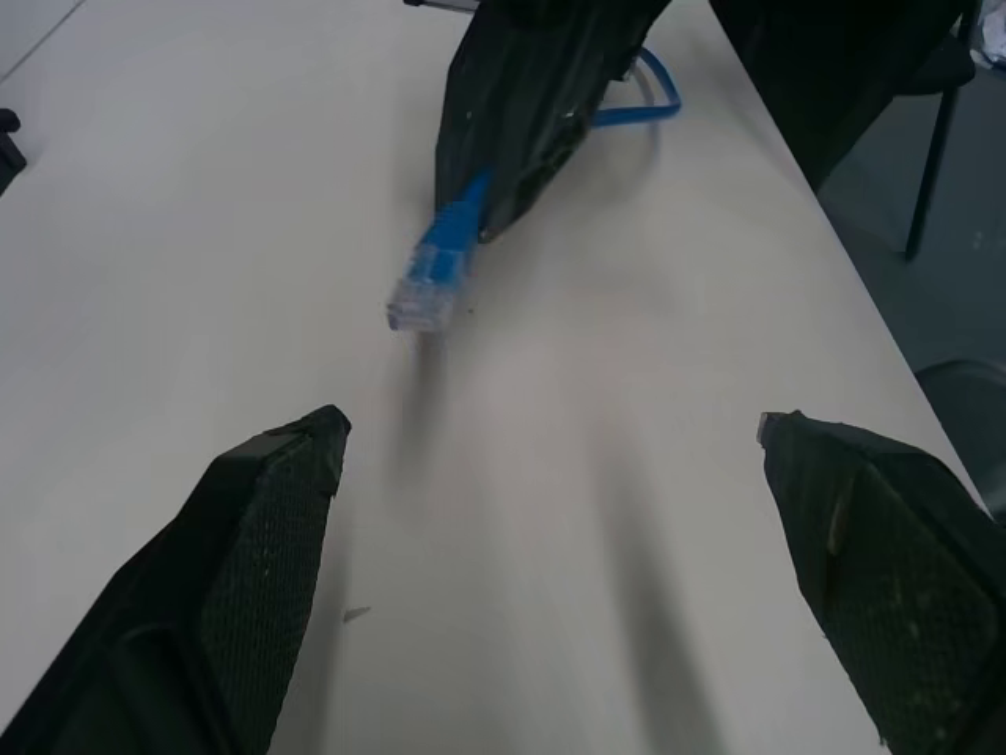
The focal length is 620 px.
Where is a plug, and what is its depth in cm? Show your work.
Location: (428, 287)
Endpoints: (419, 243), (470, 263)
Size in pixels = √((470 - 419)² + (263 - 243)²) = 55 px
Physical size ≈ 1.2 cm
Distance = focal length × physical size / size in pixels = 620 × 1.2 / 55 = 13.5 cm
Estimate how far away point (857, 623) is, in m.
0.074
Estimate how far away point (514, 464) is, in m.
0.170
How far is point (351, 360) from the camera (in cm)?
19.4
